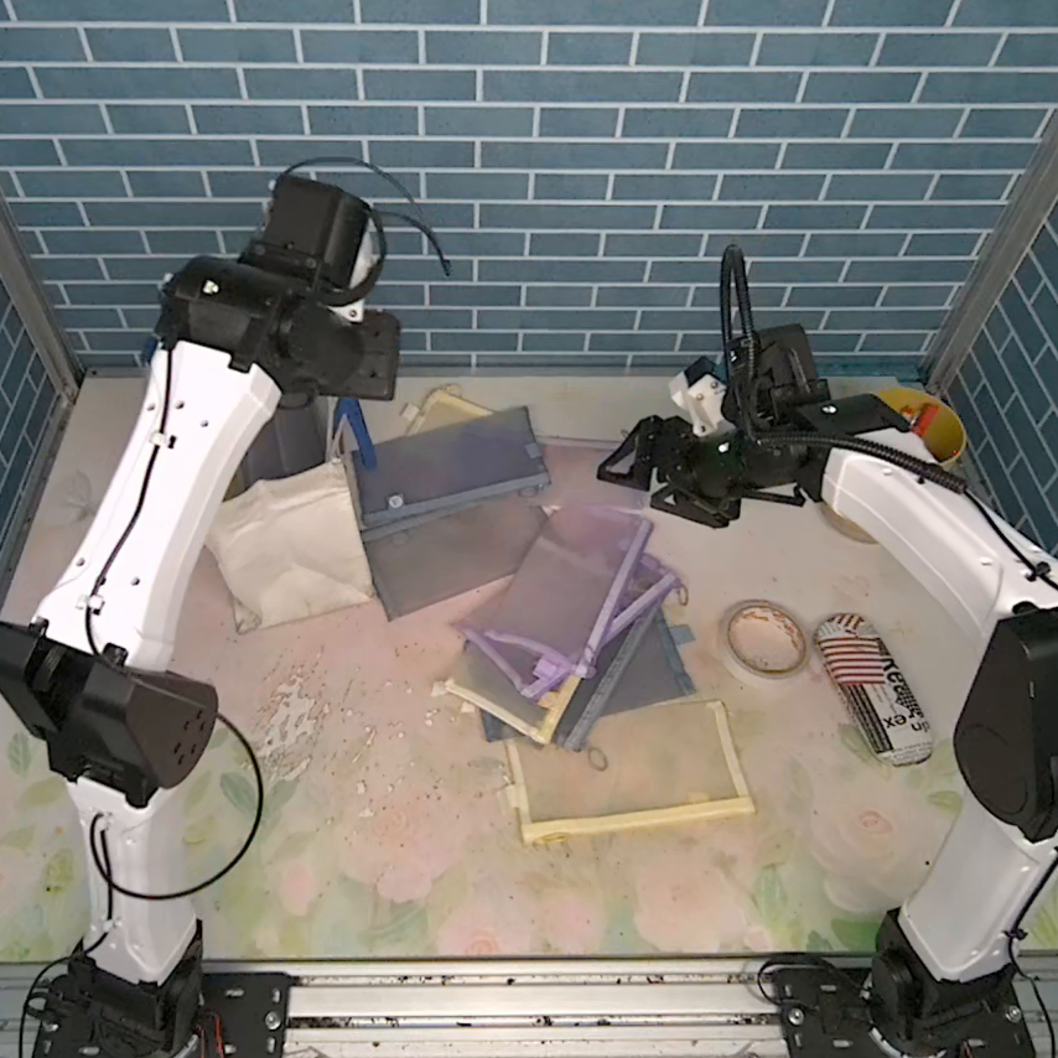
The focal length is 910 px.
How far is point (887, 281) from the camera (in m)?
1.165
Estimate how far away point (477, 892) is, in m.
0.820
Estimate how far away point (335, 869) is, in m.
0.831
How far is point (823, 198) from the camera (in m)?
1.063
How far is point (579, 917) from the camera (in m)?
0.808
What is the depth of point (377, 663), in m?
0.964
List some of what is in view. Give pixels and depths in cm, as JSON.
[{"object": "striped flag drink can", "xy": [862, 668], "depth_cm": 92.7}]
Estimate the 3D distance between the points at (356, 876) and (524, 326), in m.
0.699
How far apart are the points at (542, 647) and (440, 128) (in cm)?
56.6
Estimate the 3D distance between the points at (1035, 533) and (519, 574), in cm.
62.0
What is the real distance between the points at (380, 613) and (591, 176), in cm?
54.7
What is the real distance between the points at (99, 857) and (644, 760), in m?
0.520
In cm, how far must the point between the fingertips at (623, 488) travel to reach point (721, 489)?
12.6
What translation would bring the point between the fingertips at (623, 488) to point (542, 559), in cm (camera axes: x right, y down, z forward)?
-7.0, 8.4, 12.8
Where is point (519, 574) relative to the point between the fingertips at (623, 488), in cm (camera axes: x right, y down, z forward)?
-9.7, 9.8, 10.5
